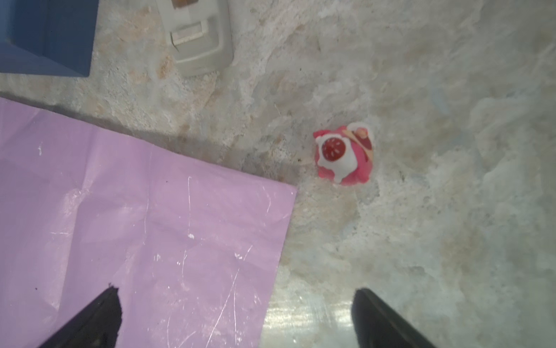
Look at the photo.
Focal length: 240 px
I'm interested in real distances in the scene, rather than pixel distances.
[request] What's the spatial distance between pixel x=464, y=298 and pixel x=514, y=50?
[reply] 18.1 cm
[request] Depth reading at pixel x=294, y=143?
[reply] 21.8 cm
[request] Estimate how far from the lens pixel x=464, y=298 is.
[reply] 21.1 cm
